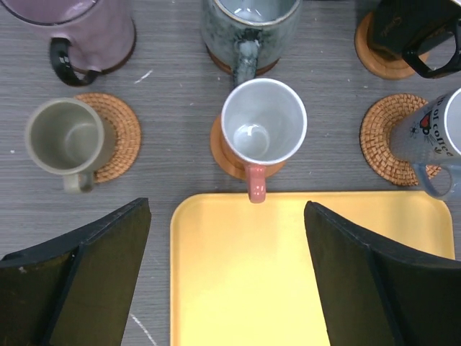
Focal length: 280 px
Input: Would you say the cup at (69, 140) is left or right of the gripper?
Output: left
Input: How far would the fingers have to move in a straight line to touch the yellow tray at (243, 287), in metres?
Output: 0.182 m
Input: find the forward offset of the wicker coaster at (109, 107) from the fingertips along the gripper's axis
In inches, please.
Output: 6.4 in
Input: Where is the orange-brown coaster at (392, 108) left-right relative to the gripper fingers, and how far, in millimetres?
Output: right: 189 mm
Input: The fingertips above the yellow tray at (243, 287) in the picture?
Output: yes
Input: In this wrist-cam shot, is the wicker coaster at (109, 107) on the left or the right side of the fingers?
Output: left
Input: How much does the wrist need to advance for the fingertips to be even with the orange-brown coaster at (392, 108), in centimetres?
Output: 18.3 cm
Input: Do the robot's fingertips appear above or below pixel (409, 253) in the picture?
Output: above
